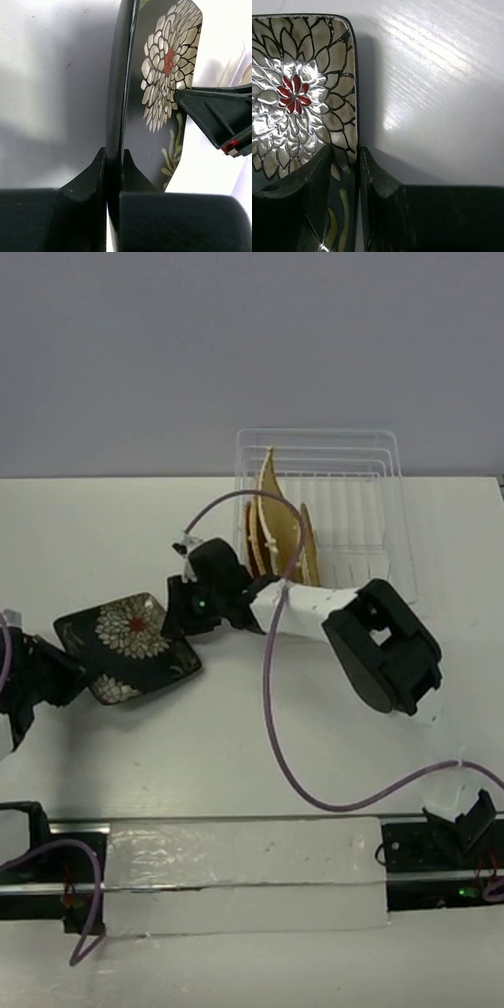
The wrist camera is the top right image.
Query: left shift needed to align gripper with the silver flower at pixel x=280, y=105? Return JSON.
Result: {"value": true}
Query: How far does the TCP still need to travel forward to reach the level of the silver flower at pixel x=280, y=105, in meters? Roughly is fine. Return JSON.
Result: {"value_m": 0.03}
